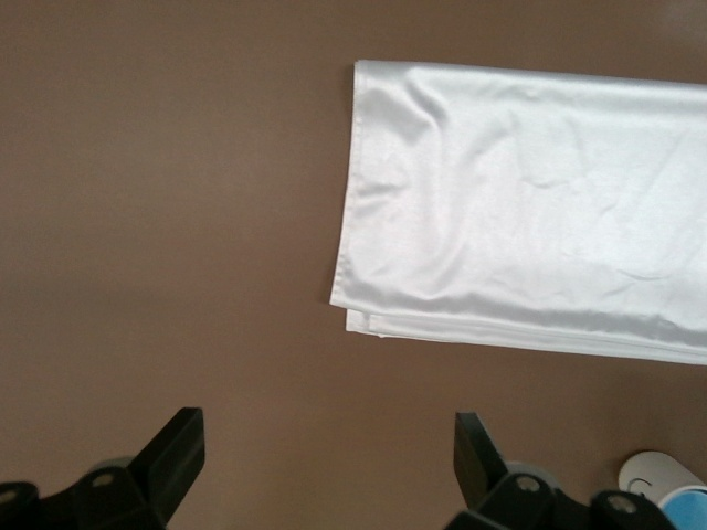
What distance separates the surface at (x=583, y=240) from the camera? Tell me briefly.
Estimated at 55.7 cm.

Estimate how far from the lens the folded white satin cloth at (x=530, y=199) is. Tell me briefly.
Approximately 55.3 cm.

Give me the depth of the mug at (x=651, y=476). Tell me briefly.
Approximately 55.4 cm.

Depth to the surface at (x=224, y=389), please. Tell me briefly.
Maybe 60.8 cm.

